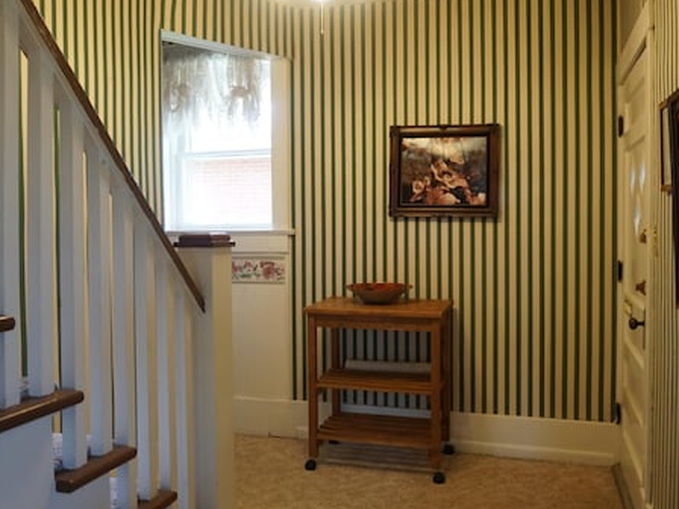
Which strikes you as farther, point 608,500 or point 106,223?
point 608,500

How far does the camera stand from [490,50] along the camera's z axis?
3.46 m

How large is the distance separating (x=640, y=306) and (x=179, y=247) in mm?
2021

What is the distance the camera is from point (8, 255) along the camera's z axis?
1.34m

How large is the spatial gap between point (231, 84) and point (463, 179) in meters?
1.66

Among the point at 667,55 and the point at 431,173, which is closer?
the point at 667,55

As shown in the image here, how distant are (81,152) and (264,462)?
7.72 feet

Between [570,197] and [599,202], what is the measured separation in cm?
15

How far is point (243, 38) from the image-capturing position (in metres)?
3.66

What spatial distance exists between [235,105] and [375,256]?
137cm

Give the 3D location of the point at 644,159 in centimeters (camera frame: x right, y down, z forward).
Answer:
(132, -41, 263)

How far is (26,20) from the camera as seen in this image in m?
1.36

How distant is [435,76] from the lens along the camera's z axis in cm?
354

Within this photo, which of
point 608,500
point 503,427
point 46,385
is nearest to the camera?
point 46,385

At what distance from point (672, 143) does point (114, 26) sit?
2.49 meters

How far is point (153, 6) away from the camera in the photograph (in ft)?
10.8

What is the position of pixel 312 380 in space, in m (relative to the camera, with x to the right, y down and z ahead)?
(-0.14, 0.67, 3.28)

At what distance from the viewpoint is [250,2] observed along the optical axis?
366 cm

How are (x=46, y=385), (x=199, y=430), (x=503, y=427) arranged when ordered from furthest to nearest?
(x=503, y=427) → (x=199, y=430) → (x=46, y=385)

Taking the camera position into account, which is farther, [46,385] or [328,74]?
[328,74]

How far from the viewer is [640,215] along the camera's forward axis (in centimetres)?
277

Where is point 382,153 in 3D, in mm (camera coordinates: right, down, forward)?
(257, -598, 3646)

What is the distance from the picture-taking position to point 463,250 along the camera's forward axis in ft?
11.6
